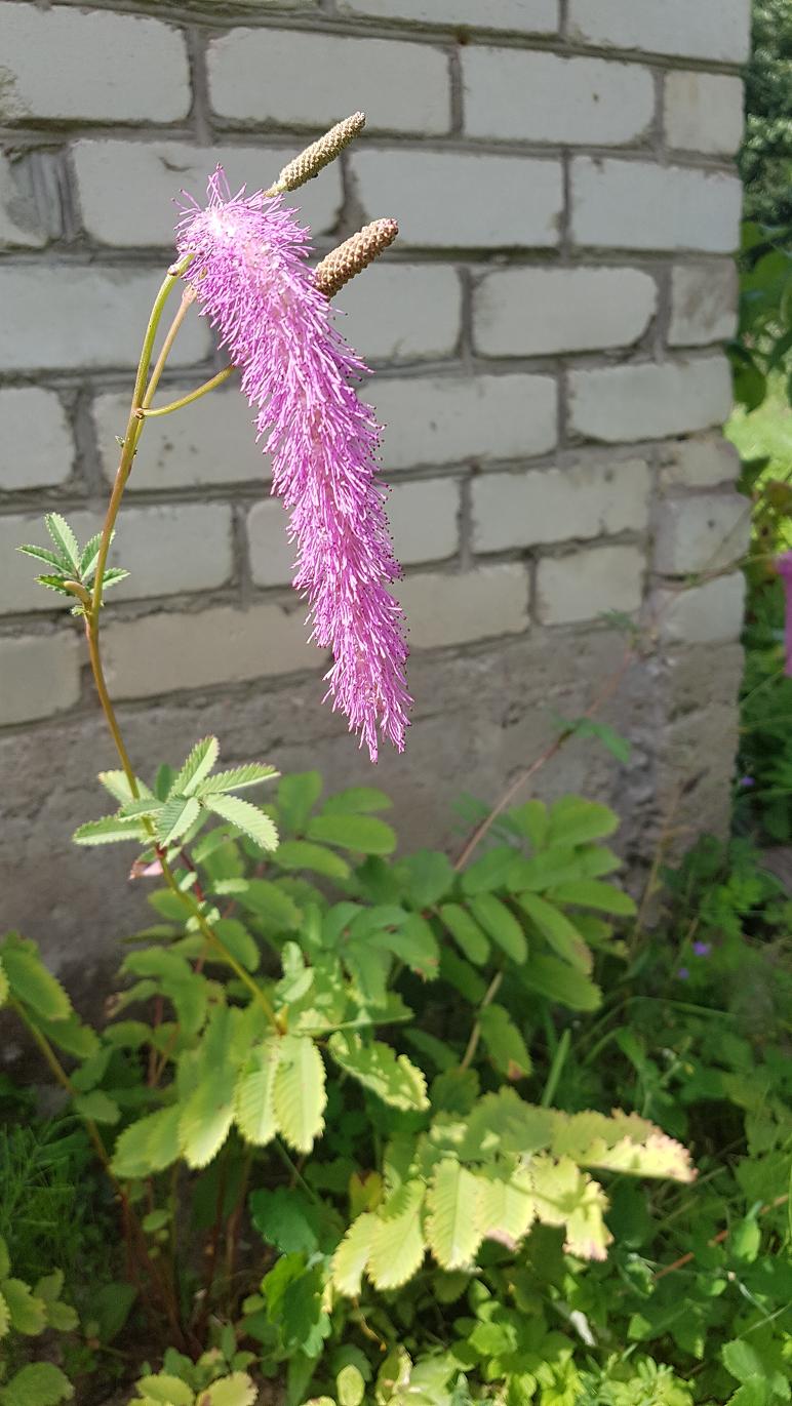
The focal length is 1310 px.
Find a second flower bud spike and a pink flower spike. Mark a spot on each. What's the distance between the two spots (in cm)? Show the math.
Second flower bud spike: at (318, 155), depth ≈ 38.0 cm
Pink flower spike: at (308, 440), depth ≈ 33.9 cm
Difference in the image plane ≈ 9.1 cm
Depth difference = 38.0 - 33.9 = 4.1 cm
Total distance = sqrt(difference in the image plane^2 + depth difference^2) = sqrt(9.1^2 + 4.1^2) = 10.0 cm
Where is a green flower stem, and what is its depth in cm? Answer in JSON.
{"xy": [189, 397], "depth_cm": 36.1}
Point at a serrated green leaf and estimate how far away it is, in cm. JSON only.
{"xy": [300, 1091], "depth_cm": 53.3}
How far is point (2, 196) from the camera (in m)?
0.631
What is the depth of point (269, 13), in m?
0.669
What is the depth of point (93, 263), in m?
0.659
